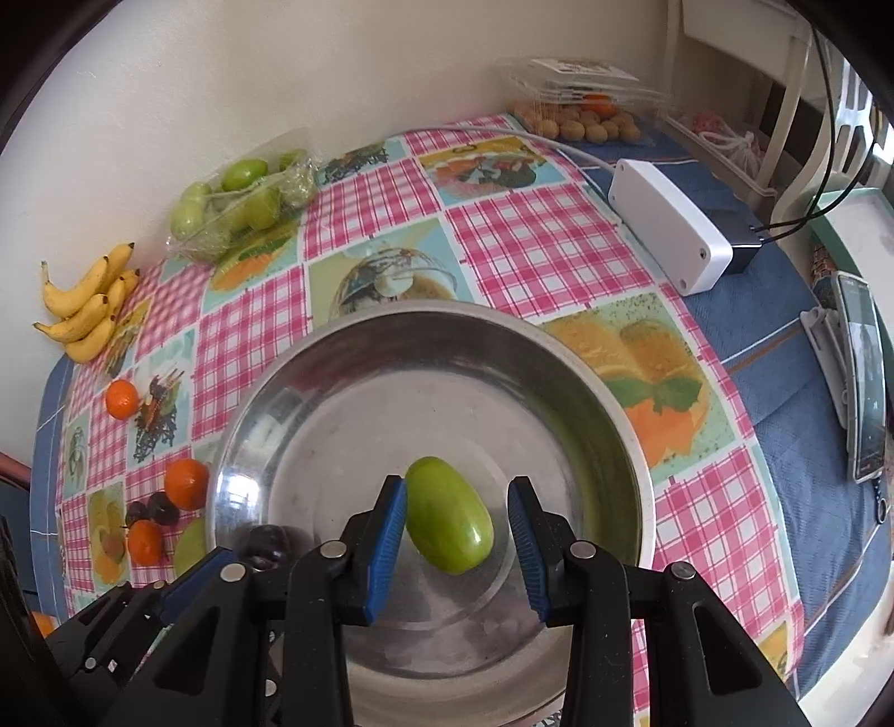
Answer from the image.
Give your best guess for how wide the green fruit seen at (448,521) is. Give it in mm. 37mm
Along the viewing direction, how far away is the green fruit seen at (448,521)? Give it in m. Estimated at 0.141m.
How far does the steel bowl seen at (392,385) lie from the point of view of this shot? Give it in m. It's 0.200m away.
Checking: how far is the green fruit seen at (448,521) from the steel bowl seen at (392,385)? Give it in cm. About 9.0cm.
